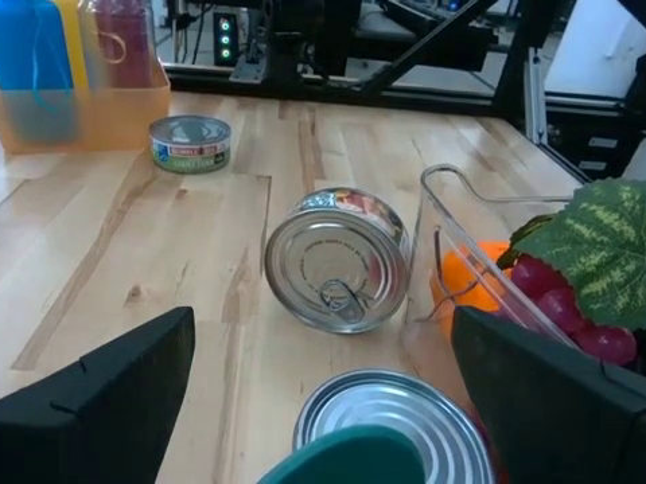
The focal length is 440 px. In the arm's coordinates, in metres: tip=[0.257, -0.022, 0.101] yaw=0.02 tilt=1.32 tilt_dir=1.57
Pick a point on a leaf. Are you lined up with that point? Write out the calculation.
Leaf: at (586, 249)
Spot straight below the gripper: below the image
Gap right in the image ≈ 0.099 m
Gap up in the image ≈ 0.049 m
Image right, in the arm's axes = (cos(yaw), sin(yaw)) = (cos(0.02), sin(0.02)) = (1.000, 0.020)
Image up, in the arm's axes = (-sin(yaw), cos(yaw)) = (-0.020, 1.000)
Move = gap right * image right + gap up * image up = 0.099 * (1.000, 0.020) + 0.049 * (-0.020, 1.000) = (0.098, 0.051) m
Goal = tip + move = (0.257, -0.022) + (0.098, 0.051) = (0.355, 0.029) m
Length of the move = sqrt(0.098^2 + 0.051^2) = 0.110 m
Lined up (within 0.02 m)? 0.110 >= 0.02, so no
